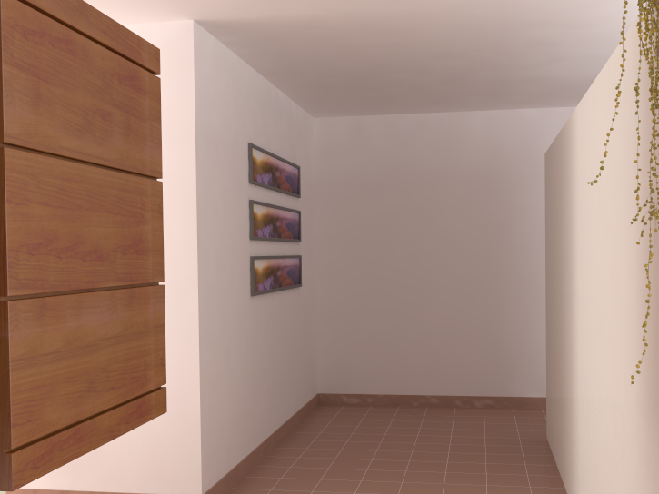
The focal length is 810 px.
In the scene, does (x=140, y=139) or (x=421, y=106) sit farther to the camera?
(x=421, y=106)

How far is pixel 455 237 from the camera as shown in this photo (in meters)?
6.80

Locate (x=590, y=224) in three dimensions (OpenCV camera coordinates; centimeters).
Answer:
(109, -9, 337)

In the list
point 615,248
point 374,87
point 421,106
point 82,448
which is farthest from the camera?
point 421,106

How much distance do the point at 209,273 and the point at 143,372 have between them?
1.77 m

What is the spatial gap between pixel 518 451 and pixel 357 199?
104 inches

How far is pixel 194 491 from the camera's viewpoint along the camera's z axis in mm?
4064

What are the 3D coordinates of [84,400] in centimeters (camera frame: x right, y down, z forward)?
(-64, 40, 212)

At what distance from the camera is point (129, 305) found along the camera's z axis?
7.87 feet

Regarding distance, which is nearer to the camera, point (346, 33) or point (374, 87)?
point (346, 33)

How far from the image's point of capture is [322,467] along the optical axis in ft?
16.2

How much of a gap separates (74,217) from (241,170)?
110 inches

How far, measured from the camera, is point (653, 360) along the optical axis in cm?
216

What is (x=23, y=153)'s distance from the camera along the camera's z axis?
1859 mm

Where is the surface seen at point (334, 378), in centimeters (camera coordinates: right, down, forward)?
(4, 114, 698)

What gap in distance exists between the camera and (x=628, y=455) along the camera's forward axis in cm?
252

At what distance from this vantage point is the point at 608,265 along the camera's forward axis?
114 inches

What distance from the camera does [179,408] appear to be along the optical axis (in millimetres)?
4079

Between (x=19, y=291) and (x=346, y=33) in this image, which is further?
(x=346, y=33)

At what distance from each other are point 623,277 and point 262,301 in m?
3.00

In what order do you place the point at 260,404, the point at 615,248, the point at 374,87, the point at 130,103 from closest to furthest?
the point at 130,103 < the point at 615,248 < the point at 260,404 < the point at 374,87

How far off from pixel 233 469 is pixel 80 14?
3057 mm

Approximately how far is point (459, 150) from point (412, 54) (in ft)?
6.88
